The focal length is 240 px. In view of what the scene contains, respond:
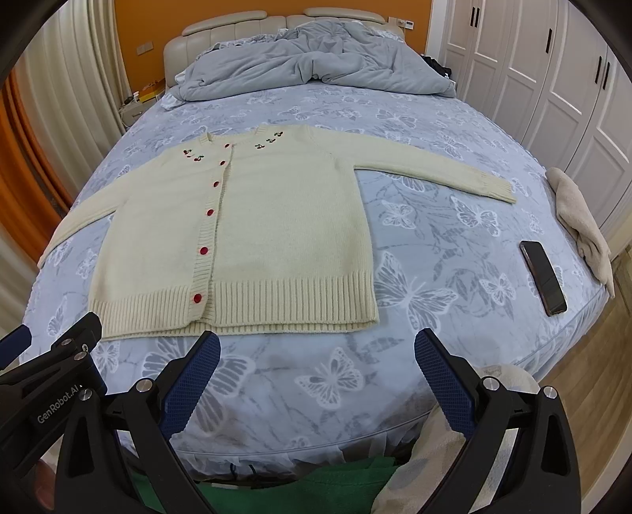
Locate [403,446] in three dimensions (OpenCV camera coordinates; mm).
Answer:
(117, 242, 250)

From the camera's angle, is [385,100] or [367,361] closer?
[367,361]

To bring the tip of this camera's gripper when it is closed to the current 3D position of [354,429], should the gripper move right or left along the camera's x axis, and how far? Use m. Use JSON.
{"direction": "right", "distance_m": 0.046}

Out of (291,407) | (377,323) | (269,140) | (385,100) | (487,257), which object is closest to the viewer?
(291,407)

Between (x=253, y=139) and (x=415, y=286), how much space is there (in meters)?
0.565

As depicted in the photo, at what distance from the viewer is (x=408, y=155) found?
1.871 ft

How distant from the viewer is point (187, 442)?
22.9cm

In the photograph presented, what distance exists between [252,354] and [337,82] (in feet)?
4.046

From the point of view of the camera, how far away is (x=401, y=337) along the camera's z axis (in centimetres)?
31.8

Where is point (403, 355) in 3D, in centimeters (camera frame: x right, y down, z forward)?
(11.7, 12.1, 30.4)

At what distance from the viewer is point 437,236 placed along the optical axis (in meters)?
0.416

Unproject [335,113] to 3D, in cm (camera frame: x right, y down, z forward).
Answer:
(6.2, -52.7, 72.5)

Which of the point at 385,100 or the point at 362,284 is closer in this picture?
the point at 362,284

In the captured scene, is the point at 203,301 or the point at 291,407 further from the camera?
the point at 203,301

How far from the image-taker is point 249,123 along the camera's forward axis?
26.97 inches

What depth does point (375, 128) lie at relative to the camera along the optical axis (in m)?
0.664

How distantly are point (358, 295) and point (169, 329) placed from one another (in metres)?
0.288

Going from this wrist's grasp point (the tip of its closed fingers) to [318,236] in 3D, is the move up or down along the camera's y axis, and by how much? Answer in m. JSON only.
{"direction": "up", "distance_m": 0.087}

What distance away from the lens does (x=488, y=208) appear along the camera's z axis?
1.555 feet

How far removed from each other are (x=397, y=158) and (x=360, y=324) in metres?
0.446

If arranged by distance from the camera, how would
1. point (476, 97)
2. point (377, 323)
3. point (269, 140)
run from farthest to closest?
point (476, 97), point (269, 140), point (377, 323)

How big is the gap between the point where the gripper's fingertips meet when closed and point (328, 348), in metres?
0.197

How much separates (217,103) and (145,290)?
0.925 m

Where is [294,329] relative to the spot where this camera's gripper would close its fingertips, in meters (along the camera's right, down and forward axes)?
(-0.032, 0.050, 0.195)

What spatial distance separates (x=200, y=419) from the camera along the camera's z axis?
0.250 meters

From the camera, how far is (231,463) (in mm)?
228

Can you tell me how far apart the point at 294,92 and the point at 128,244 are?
2.994 ft
